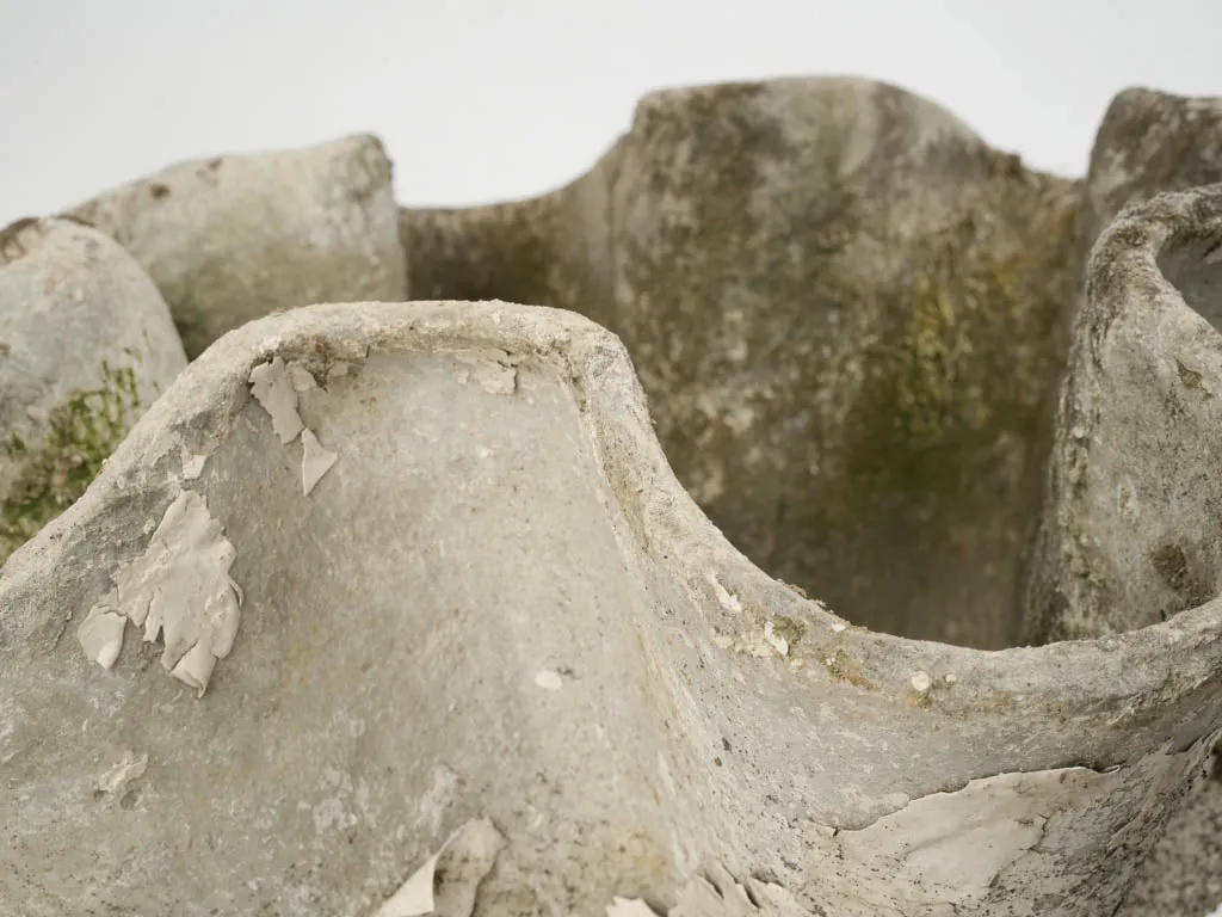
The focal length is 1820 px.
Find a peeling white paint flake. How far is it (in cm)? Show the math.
Position in the image: (174, 596)
Edges: (109, 666), (207, 505)
Size in pixels = √((207 - 109)² + (666 - 505)²) = 188 px
Real size ≈ 4.2 cm
Depth = focal length · real size / size in pixels = 1820 · 4.2 / 188 = 40.7 cm
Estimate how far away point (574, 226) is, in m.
0.587
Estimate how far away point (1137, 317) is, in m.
0.418
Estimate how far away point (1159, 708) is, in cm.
35.9
